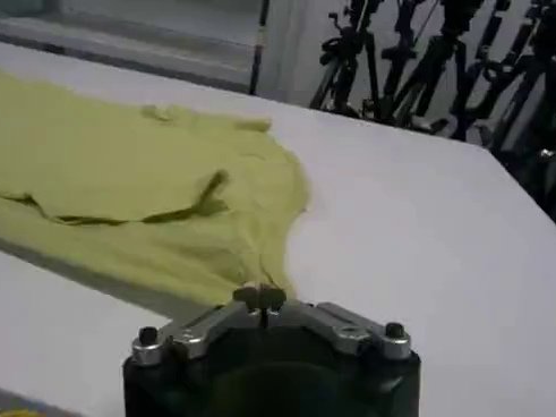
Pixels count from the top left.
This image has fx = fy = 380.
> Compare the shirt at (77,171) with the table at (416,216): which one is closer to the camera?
shirt
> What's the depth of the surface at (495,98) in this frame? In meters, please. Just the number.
1.292
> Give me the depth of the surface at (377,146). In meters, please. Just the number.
0.578
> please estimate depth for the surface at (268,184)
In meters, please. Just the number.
0.404
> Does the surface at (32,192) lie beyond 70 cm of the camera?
no
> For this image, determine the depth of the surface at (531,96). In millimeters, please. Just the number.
1196
